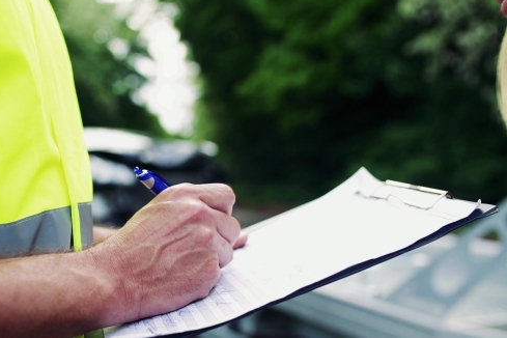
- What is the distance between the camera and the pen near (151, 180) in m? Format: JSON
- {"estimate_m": 0.898}
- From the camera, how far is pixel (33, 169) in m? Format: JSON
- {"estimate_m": 0.817}
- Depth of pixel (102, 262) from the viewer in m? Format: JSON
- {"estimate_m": 0.793}
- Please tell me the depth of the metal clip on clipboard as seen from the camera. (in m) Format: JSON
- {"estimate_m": 0.915}
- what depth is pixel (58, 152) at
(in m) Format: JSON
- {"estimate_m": 0.849}
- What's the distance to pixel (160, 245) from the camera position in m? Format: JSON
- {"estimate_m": 0.821}
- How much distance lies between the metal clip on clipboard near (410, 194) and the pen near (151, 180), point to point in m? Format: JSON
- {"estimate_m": 0.229}
